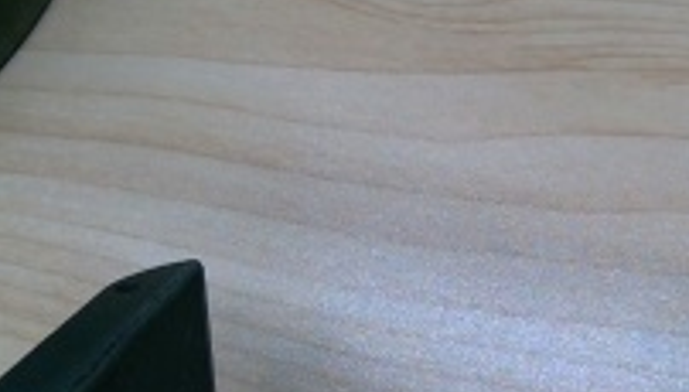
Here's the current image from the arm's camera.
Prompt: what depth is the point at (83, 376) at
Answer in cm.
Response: 6.5

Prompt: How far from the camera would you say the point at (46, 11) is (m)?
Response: 0.161

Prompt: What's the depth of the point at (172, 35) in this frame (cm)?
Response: 15.5

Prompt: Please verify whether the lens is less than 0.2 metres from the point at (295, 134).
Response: yes

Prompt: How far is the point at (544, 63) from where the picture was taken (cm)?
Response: 14.3

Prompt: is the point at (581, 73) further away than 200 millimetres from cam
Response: no

